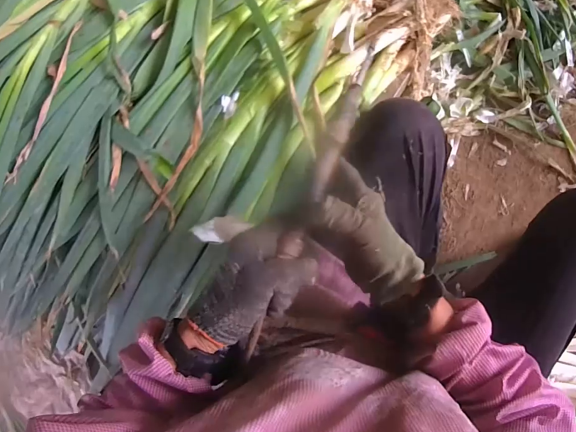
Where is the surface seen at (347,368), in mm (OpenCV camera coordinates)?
(52, 142, 336)

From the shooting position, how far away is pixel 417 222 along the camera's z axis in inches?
19.20

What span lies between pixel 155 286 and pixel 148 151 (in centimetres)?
20.8

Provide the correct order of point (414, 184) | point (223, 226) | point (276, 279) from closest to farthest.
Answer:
point (276, 279), point (223, 226), point (414, 184)

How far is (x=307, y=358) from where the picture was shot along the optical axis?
34.8 centimetres

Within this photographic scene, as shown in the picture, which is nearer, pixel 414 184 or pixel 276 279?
pixel 276 279

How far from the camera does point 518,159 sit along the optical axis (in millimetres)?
851

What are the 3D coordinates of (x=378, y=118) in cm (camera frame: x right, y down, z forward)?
(11.8, -12.6, 48.4)

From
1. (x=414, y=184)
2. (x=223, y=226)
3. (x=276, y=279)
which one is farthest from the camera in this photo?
(x=414, y=184)

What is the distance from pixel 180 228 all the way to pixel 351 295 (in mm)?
244

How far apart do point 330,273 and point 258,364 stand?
139mm

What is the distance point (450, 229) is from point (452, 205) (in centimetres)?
6.0

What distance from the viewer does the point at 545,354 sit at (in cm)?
40.0

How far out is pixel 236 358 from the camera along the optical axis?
0.390 meters

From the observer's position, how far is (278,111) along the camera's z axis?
1.728 ft

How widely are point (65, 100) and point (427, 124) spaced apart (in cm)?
49.4

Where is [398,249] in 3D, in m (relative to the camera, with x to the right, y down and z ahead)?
(0.102, 0.033, 0.352)

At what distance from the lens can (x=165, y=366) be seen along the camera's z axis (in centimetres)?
31.8

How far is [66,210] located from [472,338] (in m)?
0.500

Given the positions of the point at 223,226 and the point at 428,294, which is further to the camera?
the point at 223,226

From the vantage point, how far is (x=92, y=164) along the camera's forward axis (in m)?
0.461

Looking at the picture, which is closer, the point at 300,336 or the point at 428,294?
the point at 428,294

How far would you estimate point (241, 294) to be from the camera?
316 millimetres
